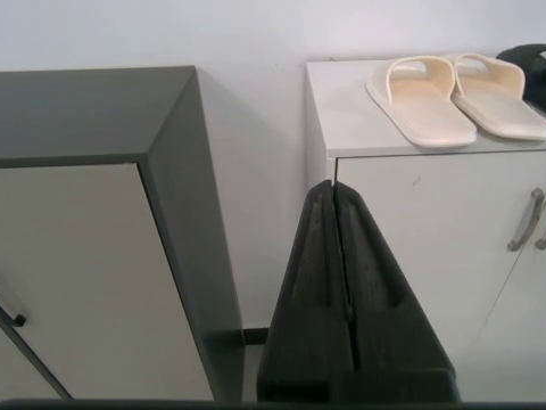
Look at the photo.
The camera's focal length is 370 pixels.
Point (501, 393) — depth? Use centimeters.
66.3
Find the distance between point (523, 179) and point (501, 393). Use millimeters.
532
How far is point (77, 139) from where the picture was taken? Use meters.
0.371
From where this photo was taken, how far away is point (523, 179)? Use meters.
0.346
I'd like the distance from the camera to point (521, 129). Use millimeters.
315
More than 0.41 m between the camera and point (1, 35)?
yes
